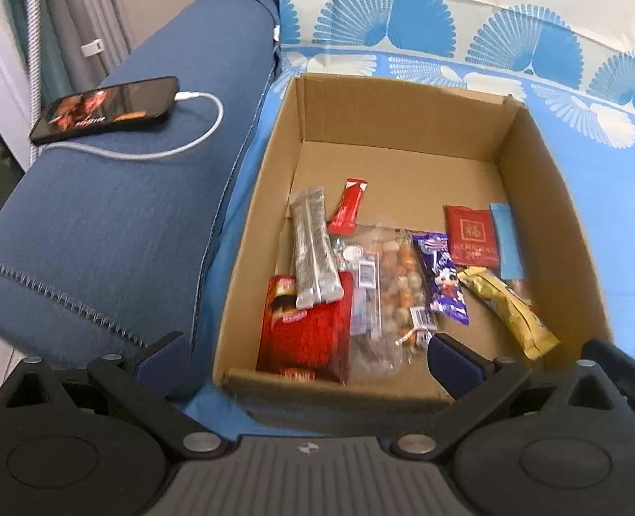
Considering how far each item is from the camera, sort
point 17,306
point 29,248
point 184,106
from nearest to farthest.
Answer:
1. point 17,306
2. point 29,248
3. point 184,106

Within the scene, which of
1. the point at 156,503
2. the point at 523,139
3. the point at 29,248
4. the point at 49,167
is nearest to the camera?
the point at 156,503

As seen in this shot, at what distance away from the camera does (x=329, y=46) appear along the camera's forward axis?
1.969ft

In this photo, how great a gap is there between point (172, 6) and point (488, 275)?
95.5cm

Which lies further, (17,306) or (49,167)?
(49,167)

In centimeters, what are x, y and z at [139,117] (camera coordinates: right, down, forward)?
(-15.9, -12.6, 28.2)

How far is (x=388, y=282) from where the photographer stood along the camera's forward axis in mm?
318

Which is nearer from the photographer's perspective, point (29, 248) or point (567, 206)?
point (29, 248)

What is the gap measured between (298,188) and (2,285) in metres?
0.318

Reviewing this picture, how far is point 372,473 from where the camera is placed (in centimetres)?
5.3

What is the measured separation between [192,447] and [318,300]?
0.236 metres

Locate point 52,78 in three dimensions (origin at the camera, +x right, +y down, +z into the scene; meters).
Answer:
(-0.572, -0.382, 0.561)

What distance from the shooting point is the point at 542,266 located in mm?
314

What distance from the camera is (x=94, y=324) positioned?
21.5 cm

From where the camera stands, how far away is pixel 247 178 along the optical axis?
1.519 feet

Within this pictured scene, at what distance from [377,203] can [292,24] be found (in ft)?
1.344

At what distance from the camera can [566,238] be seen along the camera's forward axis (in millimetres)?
276

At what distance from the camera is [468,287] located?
338mm

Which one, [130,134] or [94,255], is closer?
[94,255]

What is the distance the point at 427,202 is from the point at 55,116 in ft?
1.383

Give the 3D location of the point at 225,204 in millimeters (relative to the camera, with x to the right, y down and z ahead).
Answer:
(-107, -62, 414)

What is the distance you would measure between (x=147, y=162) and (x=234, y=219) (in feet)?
0.497

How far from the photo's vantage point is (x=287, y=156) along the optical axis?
374 millimetres
